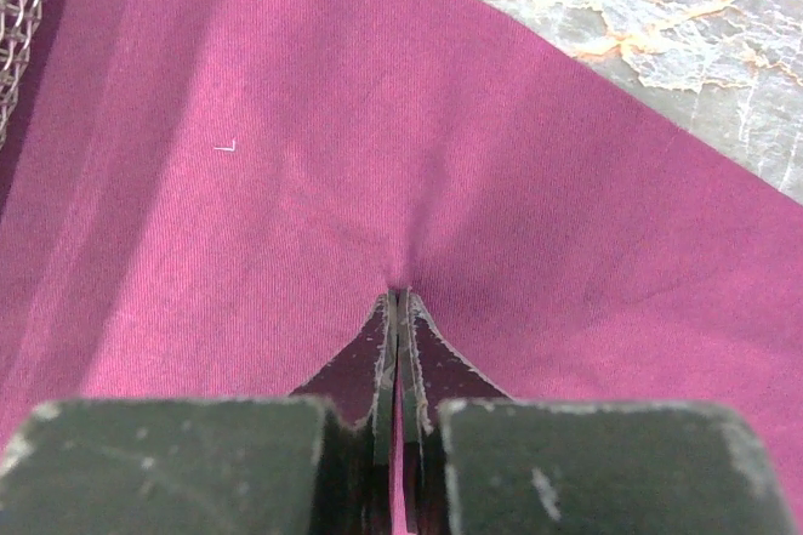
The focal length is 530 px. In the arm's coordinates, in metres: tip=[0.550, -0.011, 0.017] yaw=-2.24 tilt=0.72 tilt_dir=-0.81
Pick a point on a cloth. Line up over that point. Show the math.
Cloth: pixel (448, 168)
Where the gripper would land: (398, 302)
Error right in the picture: about 0.014 m
Error up in the picture: about 0.039 m
Picture right, in the arm's axes = (cos(yaw), sin(yaw)) = (cos(-2.24), sin(-2.24)) = (-0.620, -0.784)
Picture up, in the arm's axes = (-sin(yaw), cos(yaw)) = (0.784, -0.620)
Move = error right * picture right + error up * picture up = 0.014 * (-0.620, -0.784) + 0.039 * (0.784, -0.620) = (0.022, -0.035) m
Goal = tip + move = (0.550, -0.011) + (0.022, -0.035) = (0.572, -0.046) m
Distance to move = sqrt(0.022^2 + (-0.035)^2) = 0.041 m
Lined up already (within 0.02 m)? 0.041 >= 0.02, so no
